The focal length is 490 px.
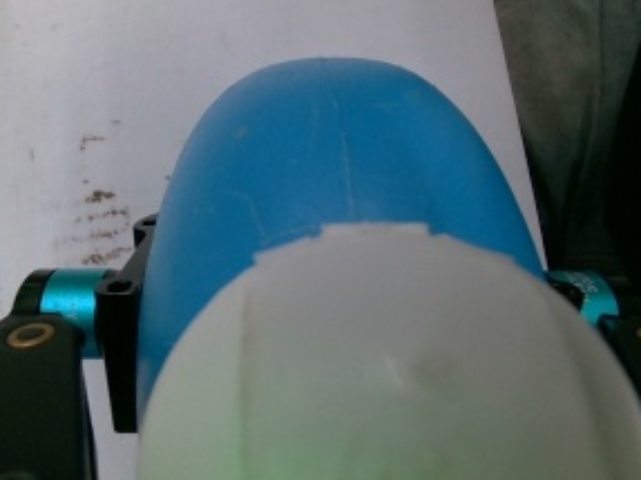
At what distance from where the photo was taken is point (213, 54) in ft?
0.913

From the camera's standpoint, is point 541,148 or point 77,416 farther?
point 541,148

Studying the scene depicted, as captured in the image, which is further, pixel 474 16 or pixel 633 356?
pixel 474 16

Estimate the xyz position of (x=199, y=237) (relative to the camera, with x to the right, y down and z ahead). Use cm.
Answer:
(-2.1, 0.0, 8.3)

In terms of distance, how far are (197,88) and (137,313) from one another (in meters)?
0.213

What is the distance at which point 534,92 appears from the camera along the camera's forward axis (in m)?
0.391

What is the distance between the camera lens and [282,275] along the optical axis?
0.232 feet

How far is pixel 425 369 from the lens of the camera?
63 millimetres

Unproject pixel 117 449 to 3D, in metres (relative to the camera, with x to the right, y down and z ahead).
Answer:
(-0.111, 0.114, 0.254)

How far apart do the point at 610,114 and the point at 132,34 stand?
34.7 cm

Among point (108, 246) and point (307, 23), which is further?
point (307, 23)

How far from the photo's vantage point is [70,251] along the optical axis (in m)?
0.261

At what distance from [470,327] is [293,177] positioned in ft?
0.125

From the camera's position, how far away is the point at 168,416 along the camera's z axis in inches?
2.45

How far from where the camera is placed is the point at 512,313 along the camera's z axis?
0.231ft

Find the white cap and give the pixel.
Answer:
[403, 378]

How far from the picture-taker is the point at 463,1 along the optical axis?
29.5 centimetres

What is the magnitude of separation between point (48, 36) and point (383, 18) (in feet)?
0.654
